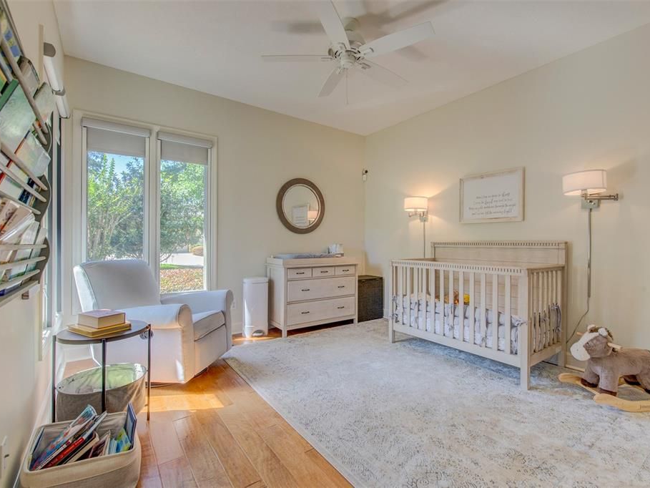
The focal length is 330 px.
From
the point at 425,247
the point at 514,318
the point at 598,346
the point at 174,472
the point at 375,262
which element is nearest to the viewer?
the point at 174,472

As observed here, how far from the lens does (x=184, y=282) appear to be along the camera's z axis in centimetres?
351

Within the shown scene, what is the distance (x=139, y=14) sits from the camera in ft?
7.64

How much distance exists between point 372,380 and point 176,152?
115 inches

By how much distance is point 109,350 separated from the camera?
2.31m

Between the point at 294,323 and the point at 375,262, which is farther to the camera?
the point at 375,262

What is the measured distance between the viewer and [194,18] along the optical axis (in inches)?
92.3

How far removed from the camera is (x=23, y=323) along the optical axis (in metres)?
1.58

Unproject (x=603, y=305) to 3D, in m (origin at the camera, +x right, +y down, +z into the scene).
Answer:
(2.23, 0.49, 2.56)

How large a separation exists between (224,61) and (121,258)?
80.9 inches

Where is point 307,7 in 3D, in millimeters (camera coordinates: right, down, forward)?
(-117, -1585, 2191)

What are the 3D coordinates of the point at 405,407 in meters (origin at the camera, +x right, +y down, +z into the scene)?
(0.51, 1.03, 2.04)

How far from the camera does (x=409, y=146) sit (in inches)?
166

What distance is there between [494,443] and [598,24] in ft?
9.63

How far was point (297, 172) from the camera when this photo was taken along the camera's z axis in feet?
14.0

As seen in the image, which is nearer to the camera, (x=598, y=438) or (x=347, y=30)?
(x=598, y=438)

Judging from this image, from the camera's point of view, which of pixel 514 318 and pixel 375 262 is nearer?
pixel 514 318

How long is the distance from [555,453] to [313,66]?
3.20 metres

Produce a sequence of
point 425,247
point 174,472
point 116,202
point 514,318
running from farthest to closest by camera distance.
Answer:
point 425,247 → point 116,202 → point 514,318 → point 174,472

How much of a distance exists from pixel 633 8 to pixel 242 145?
3493mm

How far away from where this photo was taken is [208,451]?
167cm

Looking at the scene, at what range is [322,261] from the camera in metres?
3.91

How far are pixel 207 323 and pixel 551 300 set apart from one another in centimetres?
276
